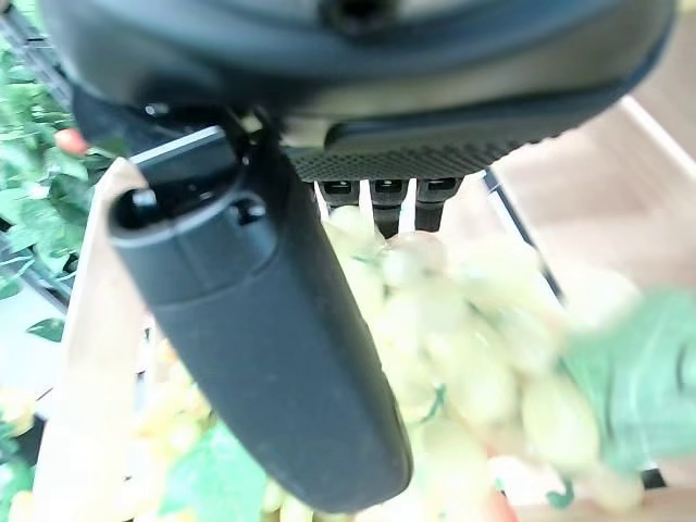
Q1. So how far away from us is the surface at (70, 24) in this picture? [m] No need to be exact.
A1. The camera is 0.04 m from the surface at (70, 24).

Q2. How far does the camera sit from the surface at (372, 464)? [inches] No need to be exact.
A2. The depth is 3 in.

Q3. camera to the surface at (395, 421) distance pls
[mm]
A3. It's 78 mm away.

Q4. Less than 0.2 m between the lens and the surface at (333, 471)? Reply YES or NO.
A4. YES

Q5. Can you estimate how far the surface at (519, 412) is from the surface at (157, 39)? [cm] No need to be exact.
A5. 14 cm or so.

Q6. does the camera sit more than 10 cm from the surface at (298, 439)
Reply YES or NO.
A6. NO

